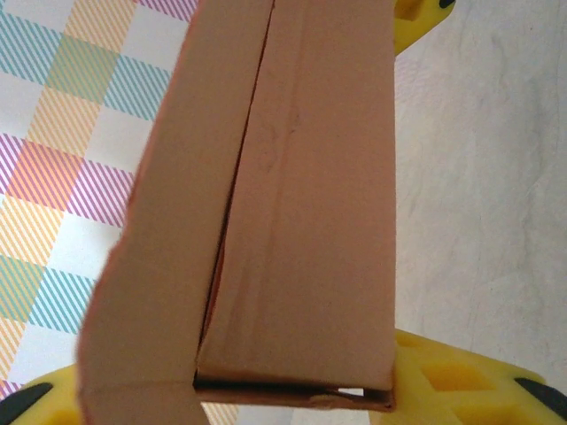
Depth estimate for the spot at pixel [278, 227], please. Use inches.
About 2.9 inches
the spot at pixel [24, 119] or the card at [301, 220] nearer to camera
The card at [301, 220]
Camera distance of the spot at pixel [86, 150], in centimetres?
About 53.5 centimetres
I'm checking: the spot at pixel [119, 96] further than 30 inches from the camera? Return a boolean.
False
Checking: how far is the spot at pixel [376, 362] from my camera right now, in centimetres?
About 6.5 centimetres
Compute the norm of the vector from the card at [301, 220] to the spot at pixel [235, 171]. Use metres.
About 0.019 metres
